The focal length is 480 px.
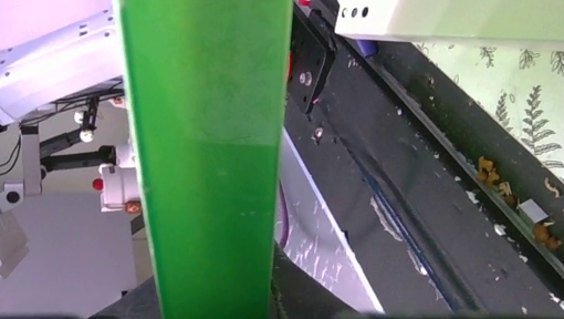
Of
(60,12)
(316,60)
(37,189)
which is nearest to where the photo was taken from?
(316,60)

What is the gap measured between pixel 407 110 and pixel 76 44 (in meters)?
0.315

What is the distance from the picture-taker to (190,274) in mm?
66

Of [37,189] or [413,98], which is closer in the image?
[413,98]

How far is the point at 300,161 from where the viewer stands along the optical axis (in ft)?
1.612

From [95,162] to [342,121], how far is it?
117.7 centimetres

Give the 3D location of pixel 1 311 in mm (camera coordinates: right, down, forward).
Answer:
(-1297, 704, 2071)

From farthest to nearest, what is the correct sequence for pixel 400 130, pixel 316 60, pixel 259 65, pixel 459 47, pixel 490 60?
pixel 316 60
pixel 400 130
pixel 459 47
pixel 490 60
pixel 259 65

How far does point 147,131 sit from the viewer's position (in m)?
0.054

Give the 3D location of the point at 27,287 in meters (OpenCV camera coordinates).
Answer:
(-1.241, 0.622, 2.197)

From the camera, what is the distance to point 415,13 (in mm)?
312

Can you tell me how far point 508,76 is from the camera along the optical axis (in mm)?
273

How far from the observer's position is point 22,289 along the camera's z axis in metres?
2.179

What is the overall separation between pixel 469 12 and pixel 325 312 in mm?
242

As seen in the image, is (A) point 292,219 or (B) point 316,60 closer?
(B) point 316,60

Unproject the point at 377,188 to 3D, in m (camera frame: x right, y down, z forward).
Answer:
(0.072, 0.023, 0.375)

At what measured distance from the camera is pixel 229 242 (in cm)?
6.5

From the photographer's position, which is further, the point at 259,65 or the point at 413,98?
the point at 413,98

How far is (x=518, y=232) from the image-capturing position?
27.3 cm

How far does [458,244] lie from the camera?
304mm

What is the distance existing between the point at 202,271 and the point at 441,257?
0.905 ft

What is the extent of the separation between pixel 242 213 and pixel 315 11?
0.436 metres

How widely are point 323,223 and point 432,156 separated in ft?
0.488
